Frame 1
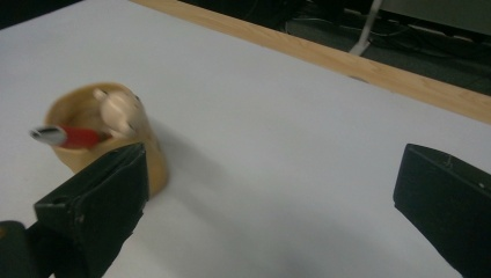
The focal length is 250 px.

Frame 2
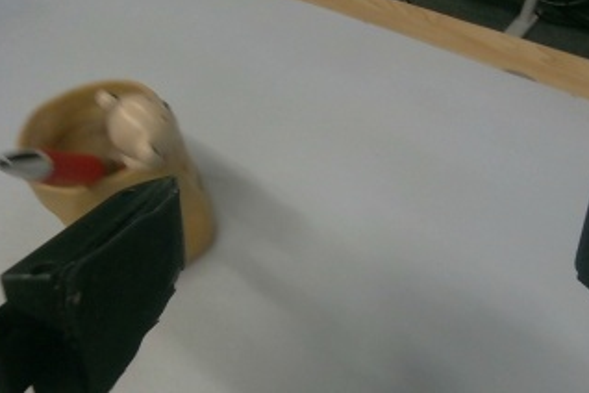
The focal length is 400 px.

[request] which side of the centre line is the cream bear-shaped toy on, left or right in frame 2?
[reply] Left.
